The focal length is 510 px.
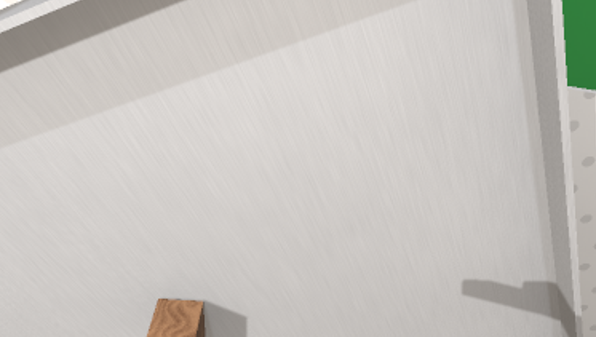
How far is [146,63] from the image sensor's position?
148 millimetres

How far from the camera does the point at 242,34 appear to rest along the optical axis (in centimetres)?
14.2

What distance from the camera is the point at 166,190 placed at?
0.174m

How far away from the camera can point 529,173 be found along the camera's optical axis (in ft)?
0.544

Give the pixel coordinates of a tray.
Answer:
[219, 170]

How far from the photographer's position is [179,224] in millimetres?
183

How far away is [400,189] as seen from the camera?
0.562ft

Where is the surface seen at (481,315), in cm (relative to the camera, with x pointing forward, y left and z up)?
(20.9, -7.8, -6.3)

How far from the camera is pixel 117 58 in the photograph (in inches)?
5.79

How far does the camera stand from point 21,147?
0.543 ft
